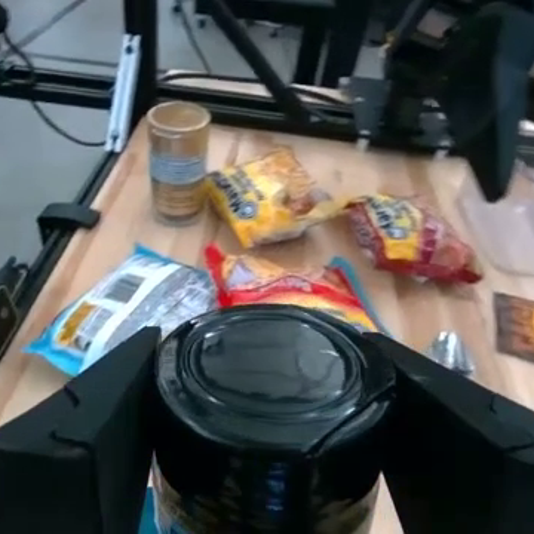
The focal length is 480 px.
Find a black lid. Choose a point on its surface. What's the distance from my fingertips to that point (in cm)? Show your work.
Where the fingertips would meet: at (265, 351), depth ≈ 10.9 cm
Black lid: at (269, 380), depth ≈ 8.3 cm
Forward = object depth − fingertip depth = 8.3 − 10.9 = -2.6 cm
Right of the fingertips ≈ -0.2 cm
Down from the fingertips ≈ 0.1 cm
Straight-line distance = √(forward² + right² + down²) = √((-2.6)² + (-0.2)² + 0.1²) = 2.6 cm
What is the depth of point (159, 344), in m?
0.10
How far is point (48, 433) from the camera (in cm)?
6.1
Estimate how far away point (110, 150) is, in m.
0.61
